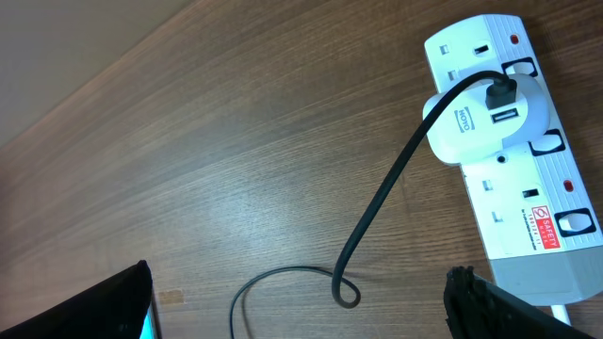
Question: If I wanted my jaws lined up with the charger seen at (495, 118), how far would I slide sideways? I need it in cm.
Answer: right by 12.2 cm

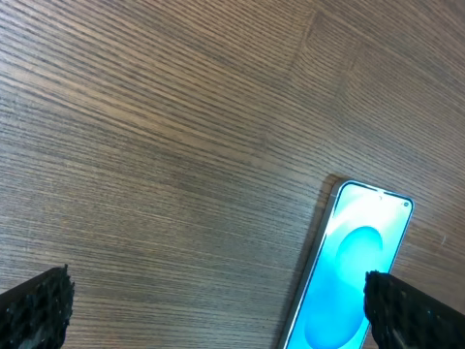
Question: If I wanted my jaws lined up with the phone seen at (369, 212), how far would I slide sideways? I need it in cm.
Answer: right by 9.8 cm

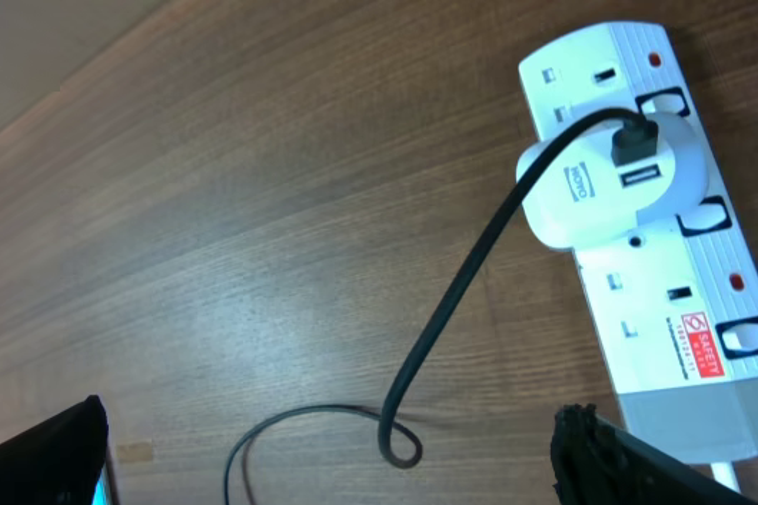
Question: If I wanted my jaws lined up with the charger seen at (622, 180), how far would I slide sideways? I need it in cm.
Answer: right by 12.0 cm

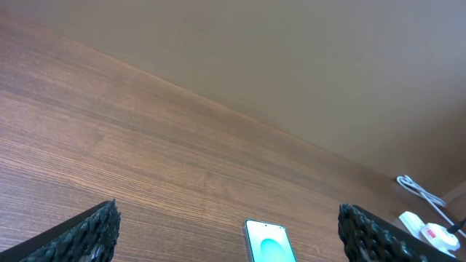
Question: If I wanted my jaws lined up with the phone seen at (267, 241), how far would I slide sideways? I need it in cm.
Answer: right by 4.7 cm

